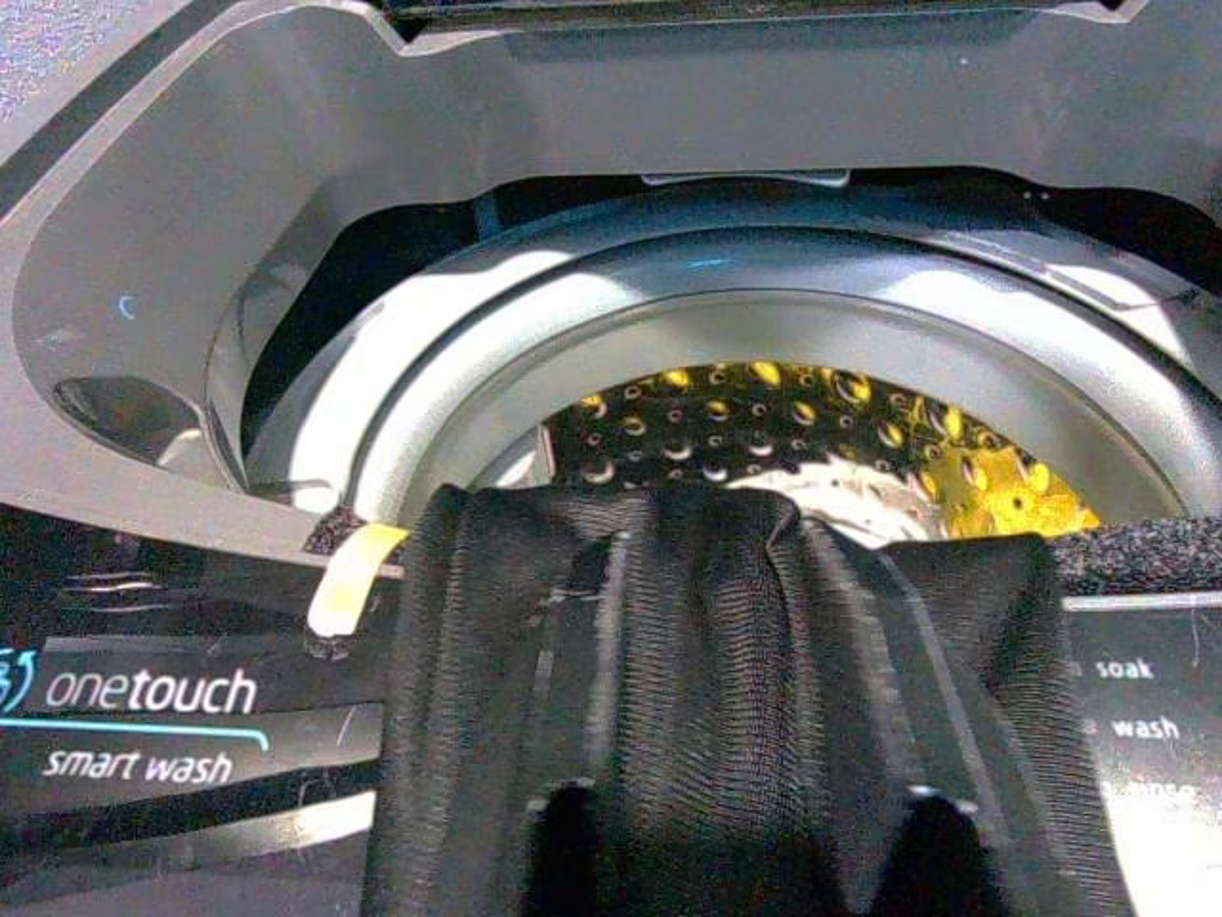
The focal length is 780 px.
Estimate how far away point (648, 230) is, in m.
0.422
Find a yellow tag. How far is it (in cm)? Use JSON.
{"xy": [337, 606], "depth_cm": 11.6}
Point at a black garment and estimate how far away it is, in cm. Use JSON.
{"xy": [728, 692], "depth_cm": 8.7}
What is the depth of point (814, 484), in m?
0.683
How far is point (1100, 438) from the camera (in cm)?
40.0
